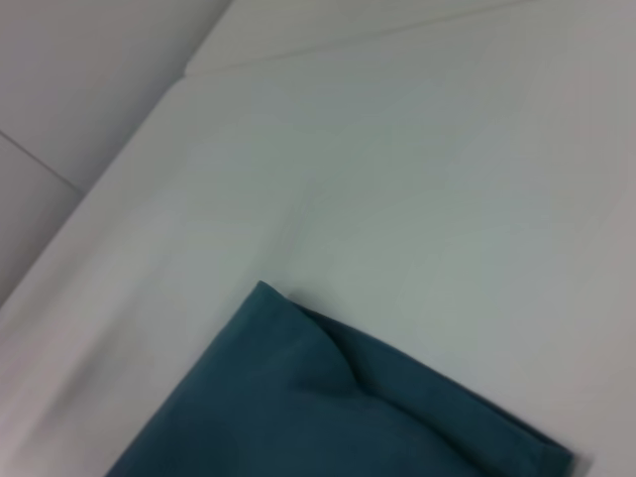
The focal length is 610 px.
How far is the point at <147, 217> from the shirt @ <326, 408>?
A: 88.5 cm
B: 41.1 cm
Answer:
B
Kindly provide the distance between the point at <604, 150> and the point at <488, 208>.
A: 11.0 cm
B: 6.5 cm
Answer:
B
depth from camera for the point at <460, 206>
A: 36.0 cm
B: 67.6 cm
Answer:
A
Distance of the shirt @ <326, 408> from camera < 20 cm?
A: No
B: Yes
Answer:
A
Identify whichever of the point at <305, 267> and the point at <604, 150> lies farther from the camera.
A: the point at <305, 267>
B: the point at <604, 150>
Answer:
A
